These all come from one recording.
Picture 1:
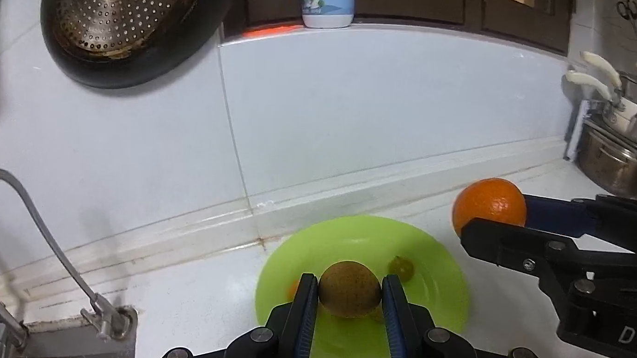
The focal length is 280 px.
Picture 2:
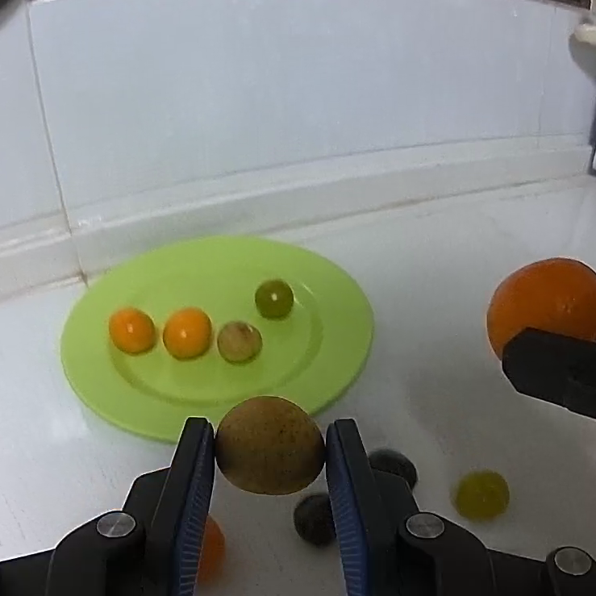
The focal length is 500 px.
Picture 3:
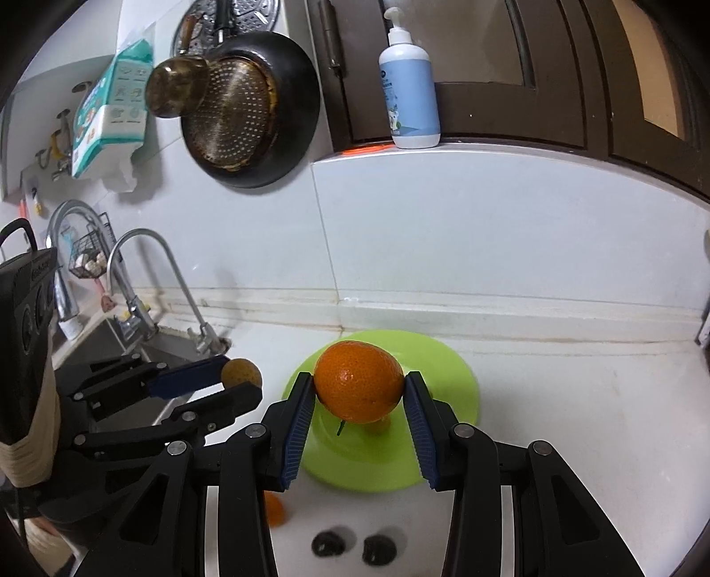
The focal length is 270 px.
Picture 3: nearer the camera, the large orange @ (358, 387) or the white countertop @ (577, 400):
the large orange
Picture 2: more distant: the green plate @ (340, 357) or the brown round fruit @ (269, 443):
the green plate
